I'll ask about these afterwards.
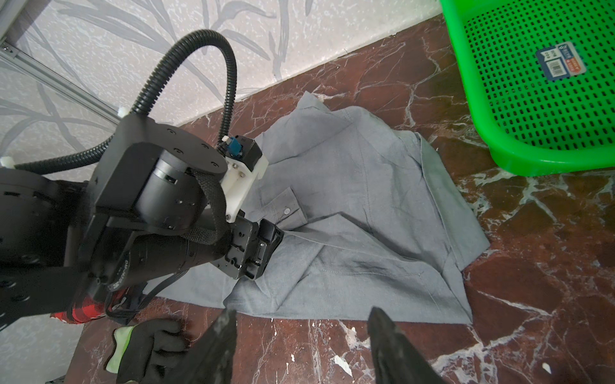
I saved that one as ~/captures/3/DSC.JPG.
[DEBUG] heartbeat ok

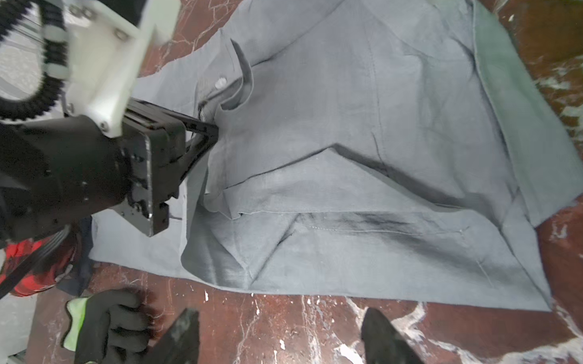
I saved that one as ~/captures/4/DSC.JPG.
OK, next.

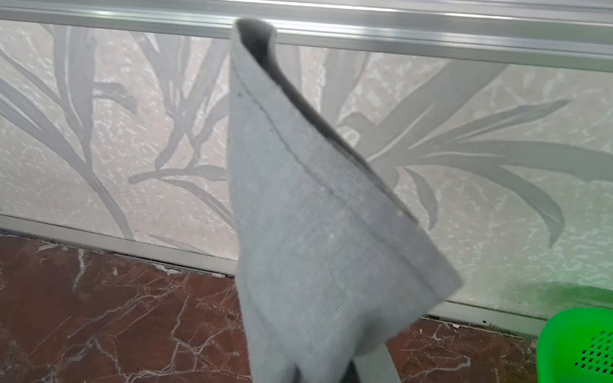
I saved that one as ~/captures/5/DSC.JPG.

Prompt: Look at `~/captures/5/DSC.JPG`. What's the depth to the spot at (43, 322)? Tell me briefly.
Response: Roughly 55.6 centimeters.

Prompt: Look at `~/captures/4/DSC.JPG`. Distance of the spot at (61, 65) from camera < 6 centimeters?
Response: No.

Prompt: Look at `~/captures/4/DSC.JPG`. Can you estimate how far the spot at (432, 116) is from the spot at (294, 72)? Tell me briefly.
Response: Close to 16.1 centimeters.

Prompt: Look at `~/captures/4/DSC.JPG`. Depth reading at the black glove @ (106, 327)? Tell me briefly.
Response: Somewhere near 41.3 centimeters.

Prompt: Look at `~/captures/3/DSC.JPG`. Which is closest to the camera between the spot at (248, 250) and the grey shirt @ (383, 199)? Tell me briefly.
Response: Should be the spot at (248, 250).

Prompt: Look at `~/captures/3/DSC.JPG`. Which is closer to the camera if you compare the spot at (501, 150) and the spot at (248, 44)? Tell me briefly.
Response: Going with the spot at (501, 150).

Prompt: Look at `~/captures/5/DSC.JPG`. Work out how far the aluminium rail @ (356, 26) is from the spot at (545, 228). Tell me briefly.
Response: About 29.6 centimeters.

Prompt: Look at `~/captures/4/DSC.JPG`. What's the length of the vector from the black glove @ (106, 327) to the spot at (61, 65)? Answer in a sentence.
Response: That's roughly 42.9 centimeters.

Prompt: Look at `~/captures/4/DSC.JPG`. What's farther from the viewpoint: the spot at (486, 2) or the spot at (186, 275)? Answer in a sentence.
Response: The spot at (186, 275) is the farther one.

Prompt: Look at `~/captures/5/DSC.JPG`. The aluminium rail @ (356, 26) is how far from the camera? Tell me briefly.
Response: Roughly 24.8 centimeters.

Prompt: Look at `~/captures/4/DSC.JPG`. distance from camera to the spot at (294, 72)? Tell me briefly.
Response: Looks like 32.1 centimeters.

